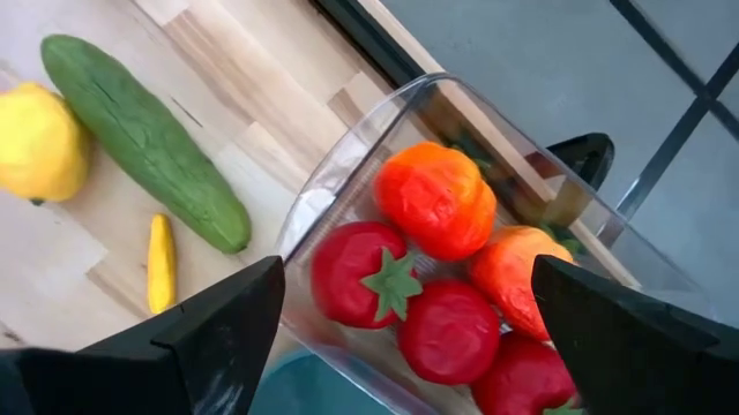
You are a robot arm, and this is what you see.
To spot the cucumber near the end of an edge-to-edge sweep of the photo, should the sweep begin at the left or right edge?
right
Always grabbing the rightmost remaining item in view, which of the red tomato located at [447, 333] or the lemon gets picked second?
the lemon
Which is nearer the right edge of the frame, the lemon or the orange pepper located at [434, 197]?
the orange pepper
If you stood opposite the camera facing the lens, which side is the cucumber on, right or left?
right
